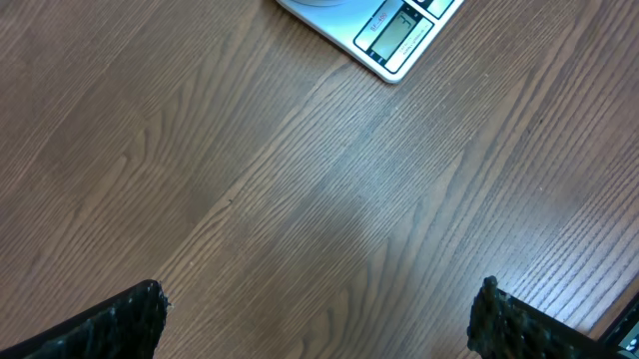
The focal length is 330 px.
Question: What's the camera's distance to the spot at (236, 206), in inches? A rough figure will do.
Answer: 14

Question: Report the point-to-point distance between the spot at (325, 155) and the spot at (453, 309). Use inches. A rough figure will do.
Answer: 8

Question: What depth would a depth sensor at the camera report for the spot at (311, 343), in inches? A rough figure will do.
Answer: 13

Question: How much distance separates the camera from the spot at (231, 64), in inches? A rough figure will do.
Answer: 14

Question: How far is the spot at (453, 309) from me, looking through this camera, in inches? A rough figure will do.
Answer: 12

Question: the depth at the spot at (325, 155), in inches? A rough figure will do.
Answer: 14

Question: Report the depth value at the spot at (86, 89). Use inches. A rough figure will do.
Answer: 15

